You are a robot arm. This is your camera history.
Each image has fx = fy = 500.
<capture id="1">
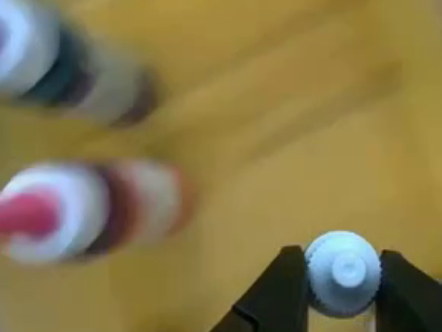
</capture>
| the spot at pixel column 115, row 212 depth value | 0.16 m. |
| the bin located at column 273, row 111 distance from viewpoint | 0.23 m. |
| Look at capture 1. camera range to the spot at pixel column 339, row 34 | 0.23 m. |
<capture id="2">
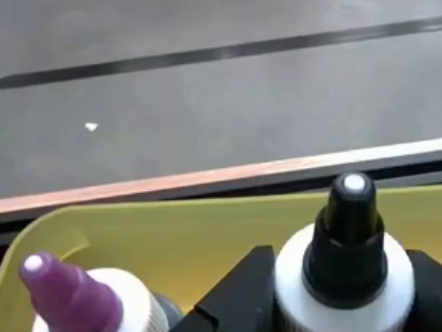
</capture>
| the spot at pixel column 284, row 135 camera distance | 1.31 m. |
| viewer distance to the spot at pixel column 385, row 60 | 1.43 m. |
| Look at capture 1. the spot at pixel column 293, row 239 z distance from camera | 0.23 m. |
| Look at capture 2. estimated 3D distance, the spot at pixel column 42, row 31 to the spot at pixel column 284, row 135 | 1.00 m. |
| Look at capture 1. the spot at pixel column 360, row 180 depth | 0.22 m. |
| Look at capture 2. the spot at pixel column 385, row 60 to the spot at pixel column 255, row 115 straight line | 0.43 m. |
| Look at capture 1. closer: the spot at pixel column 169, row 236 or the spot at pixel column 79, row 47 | The spot at pixel column 79, row 47. |
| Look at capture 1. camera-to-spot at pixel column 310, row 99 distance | 0.23 m. |
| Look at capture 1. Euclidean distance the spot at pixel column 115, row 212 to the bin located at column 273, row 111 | 0.10 m. |
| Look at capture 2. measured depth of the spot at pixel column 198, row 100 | 1.46 m. |
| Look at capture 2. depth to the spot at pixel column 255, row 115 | 1.38 m. |
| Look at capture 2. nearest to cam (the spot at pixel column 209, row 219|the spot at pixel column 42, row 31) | The spot at pixel column 209, row 219. |
